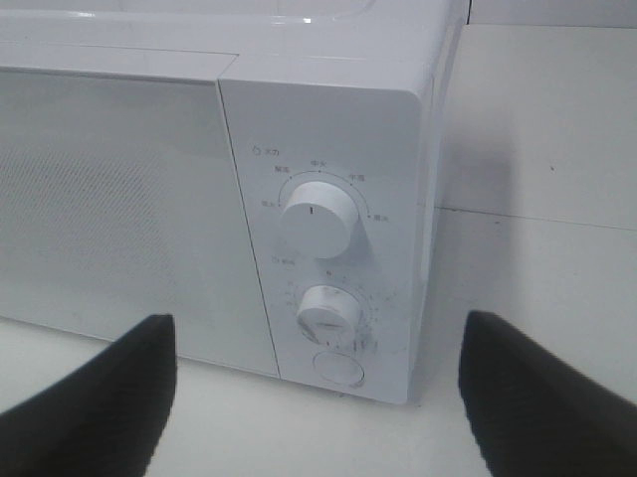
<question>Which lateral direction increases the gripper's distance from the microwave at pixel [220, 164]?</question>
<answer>right</answer>
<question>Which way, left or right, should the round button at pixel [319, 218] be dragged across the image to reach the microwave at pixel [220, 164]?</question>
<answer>left</answer>
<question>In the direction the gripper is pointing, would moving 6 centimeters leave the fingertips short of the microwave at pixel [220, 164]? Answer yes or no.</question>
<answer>yes</answer>
